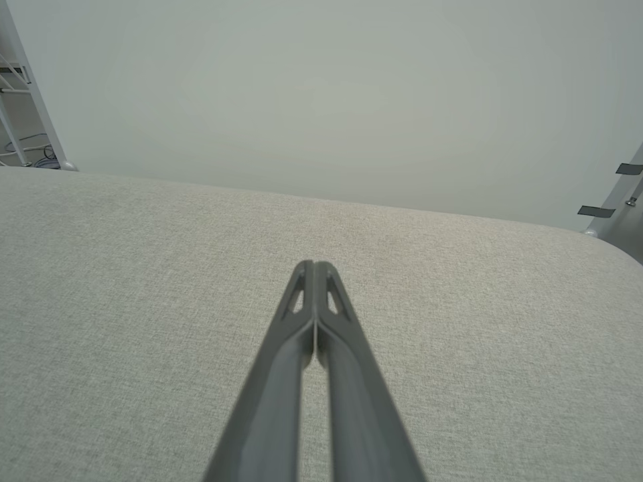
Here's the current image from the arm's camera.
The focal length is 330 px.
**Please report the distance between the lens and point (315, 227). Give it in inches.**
About 15.4 in.

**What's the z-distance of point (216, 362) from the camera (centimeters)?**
About 23.8 cm.

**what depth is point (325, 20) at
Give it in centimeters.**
About 51.3 cm.

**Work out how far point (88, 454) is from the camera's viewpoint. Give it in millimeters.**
About 187 mm.

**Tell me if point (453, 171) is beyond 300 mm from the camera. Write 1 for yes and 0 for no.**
1

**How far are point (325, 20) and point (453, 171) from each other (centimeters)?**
About 35.0 cm.

